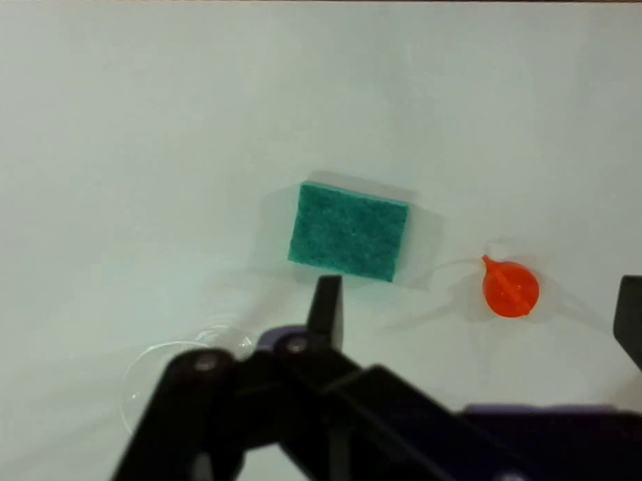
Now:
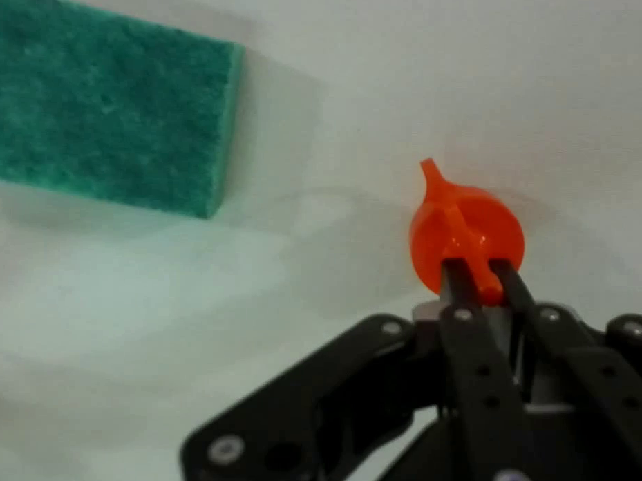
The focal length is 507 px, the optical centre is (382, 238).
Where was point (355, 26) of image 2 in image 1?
[462, 191]
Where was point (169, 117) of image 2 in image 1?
[379, 237]
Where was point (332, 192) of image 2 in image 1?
[448, 269]
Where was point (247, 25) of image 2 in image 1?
[411, 192]
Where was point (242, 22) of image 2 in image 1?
[409, 191]
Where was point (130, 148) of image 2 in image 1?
[361, 251]
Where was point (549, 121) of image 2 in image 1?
[561, 233]
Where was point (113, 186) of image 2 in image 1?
[353, 268]
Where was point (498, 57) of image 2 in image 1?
[533, 202]
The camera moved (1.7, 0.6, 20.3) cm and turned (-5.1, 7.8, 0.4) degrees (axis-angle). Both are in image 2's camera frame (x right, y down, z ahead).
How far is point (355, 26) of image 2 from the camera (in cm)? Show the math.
In image 1: (462, 191)
Lens distortion: small
Corrected for the turn = (462, 191) rotated by (5.1, -7.8, -0.4) degrees = (392, 145)
Disparity in y = 145 − 26 = 119 px
Pixels from centre = 145 − 238 = -93 px
Depth = (focal length × move down − pixels from centre × move ahead) ÷ disparity = (507 × 0.6 − (-93) × 20.3) ÷ 119 = (304.2 − (-1887.9)) ÷ 119 = 2192.1 ÷ 119 = 18.4 cm
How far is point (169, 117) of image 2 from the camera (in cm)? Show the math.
In image 1: (379, 237)
Lens distortion: small
Corrected for the turn = (379, 237) rotated by (5.1, -7.8, -0.4) degrees = (309, 192)
Disparity in x = 309 − 169 = 140 px
Pixels from centre = 309 − 382 = -73 px
Depth = (focal length × move right − pixels from centre × move ahead) ÷ disparity = (507 × 1.7 − (-73) × 20.3) ÷ 140 = (861.9 − (-1481.9)) ÷ 140 = 2343.8 ÷ 140 = 16.7 cm
